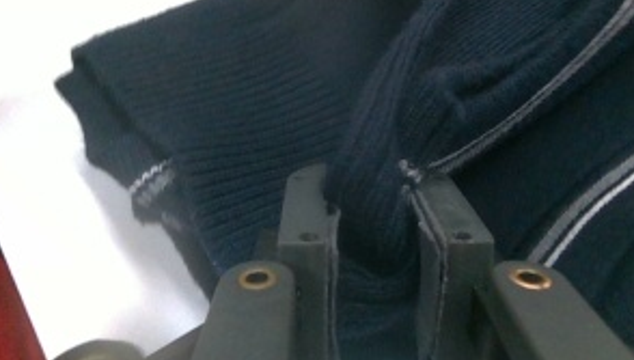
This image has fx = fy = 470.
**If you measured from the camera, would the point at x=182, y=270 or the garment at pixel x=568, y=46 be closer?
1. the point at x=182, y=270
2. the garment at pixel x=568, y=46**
2. the garment at pixel x=568, y=46

